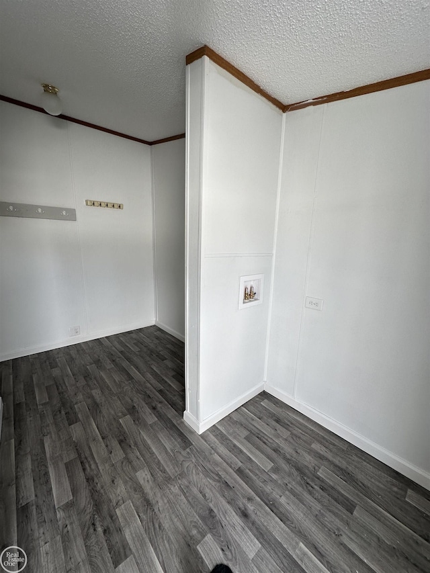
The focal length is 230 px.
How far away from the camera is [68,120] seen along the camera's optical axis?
2578mm

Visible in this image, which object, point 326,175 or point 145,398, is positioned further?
point 145,398

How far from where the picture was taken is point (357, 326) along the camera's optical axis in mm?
1670

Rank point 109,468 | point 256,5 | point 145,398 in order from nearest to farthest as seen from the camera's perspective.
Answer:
1. point 256,5
2. point 109,468
3. point 145,398

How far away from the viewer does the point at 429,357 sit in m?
1.41

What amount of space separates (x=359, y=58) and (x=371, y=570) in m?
2.62

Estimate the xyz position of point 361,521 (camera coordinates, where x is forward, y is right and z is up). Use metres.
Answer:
(1.27, 0.81, -1.31)

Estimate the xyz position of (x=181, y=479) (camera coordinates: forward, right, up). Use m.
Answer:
(1.46, -0.22, -1.22)

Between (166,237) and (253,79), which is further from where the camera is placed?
(166,237)

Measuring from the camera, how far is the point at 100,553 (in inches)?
43.1

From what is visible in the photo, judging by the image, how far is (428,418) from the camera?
4.70 ft

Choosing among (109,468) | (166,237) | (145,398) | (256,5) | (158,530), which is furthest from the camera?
(166,237)

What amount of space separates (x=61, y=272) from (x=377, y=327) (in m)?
3.27

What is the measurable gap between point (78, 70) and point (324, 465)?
3.28 m

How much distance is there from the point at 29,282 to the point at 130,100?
2174mm

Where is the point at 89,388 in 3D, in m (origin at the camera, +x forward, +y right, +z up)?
(2.25, -1.23, -1.00)

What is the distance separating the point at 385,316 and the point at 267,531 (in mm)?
1436

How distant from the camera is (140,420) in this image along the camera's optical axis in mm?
1906

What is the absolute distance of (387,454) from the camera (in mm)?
1600

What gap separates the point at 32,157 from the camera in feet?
8.02

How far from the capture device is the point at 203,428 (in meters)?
1.81

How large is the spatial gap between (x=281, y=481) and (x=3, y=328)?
10.0ft

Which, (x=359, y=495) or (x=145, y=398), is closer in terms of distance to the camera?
(x=359, y=495)
